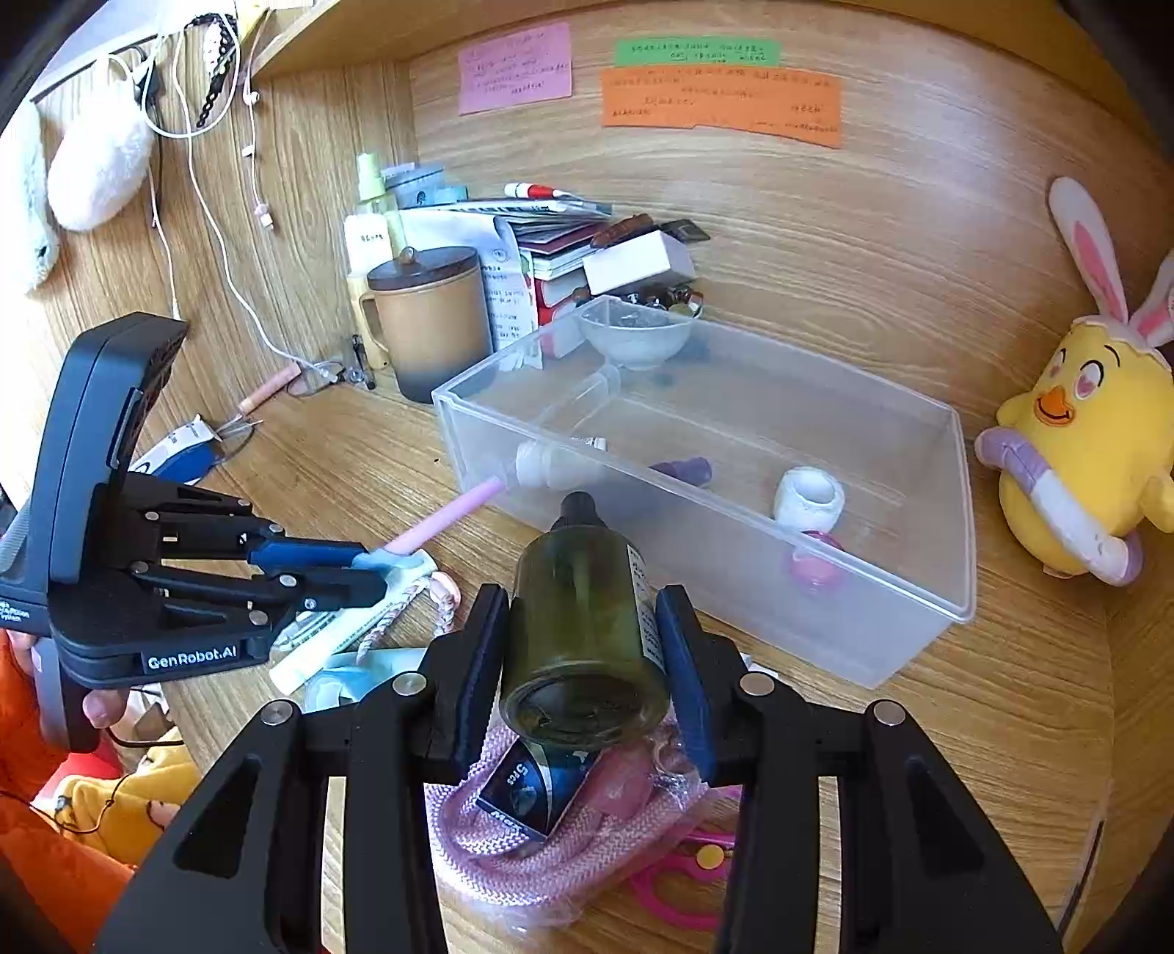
how wide would u say the green bottle seen at column 585, row 664 is
A. 0.8 in
B. 4.1 in
C. 1.4 in
D. 2.4 in
Answer: C.
distance from camera to the green bottle seen at column 585, row 664?
A. 5.0 in
B. 3.4 in
Answer: B.
Find the depth of the white tape roll seen at column 808, row 498.
A. 13.6 in
B. 9.0 in
C. 3.9 in
D. 5.9 in
Answer: B.
how far between the green bottle seen at column 585, row 664 and the white tape roll seen at column 808, row 498
A. 7.5 in
B. 4.8 in
Answer: A.
